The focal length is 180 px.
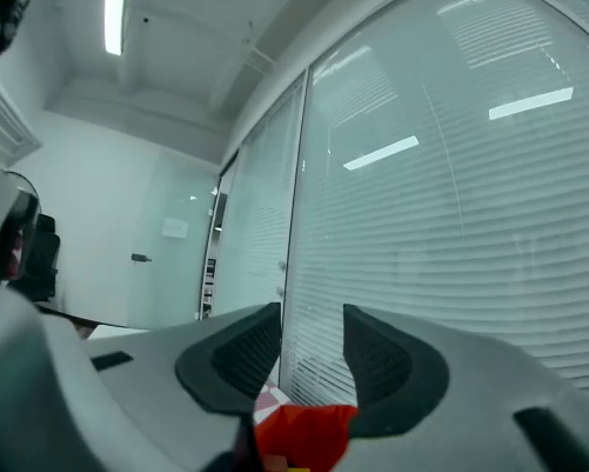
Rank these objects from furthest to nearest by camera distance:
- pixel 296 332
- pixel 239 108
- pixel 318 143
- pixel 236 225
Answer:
pixel 239 108 → pixel 236 225 → pixel 318 143 → pixel 296 332

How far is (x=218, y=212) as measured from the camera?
252.1 centimetres

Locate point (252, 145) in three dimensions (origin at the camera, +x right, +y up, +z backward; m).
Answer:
(-0.395, 0.812, -1.466)

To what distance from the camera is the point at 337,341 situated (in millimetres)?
440

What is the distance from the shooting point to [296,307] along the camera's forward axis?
23.63 inches

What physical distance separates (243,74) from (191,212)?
2.104m

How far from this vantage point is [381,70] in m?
0.432

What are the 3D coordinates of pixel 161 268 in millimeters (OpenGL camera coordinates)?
(-1677, -441, -1978)

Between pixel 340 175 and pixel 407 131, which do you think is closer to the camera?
pixel 407 131

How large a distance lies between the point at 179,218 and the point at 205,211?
378 millimetres

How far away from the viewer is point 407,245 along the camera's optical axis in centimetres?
34.1

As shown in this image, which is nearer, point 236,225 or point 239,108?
point 236,225

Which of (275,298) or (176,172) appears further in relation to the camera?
(176,172)

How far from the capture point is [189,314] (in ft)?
7.117

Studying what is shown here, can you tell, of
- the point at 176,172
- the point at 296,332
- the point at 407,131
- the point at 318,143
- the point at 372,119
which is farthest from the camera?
the point at 176,172

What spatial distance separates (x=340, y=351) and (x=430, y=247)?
34.9 centimetres

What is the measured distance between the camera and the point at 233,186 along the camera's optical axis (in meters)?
1.651

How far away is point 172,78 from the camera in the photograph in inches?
71.69

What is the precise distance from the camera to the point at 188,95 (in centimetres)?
221.8

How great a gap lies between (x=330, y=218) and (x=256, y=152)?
3.495 feet

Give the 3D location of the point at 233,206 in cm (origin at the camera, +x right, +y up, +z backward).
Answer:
(-53.7, 25.1, -150.0)

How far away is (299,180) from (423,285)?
591 mm

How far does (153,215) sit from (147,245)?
0.370 meters
